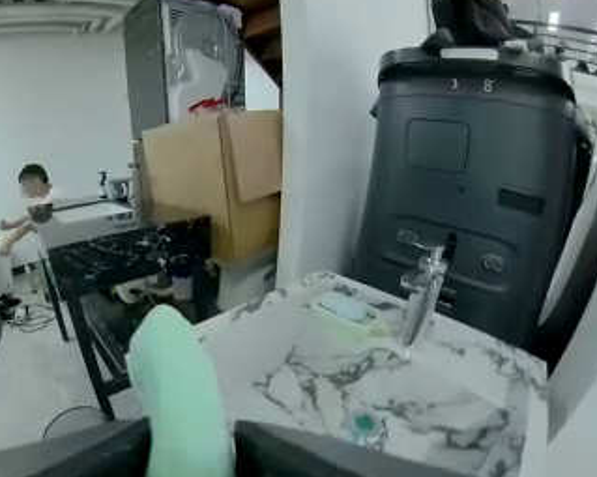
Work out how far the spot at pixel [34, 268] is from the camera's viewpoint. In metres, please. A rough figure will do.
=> It's roughly 2.09 m from the lens.
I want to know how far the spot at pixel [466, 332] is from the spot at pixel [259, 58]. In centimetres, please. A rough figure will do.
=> Around 278 cm, point to point.
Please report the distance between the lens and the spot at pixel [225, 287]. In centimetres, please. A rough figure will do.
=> Maybe 129 cm.
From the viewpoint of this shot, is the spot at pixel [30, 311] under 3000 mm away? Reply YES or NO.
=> YES
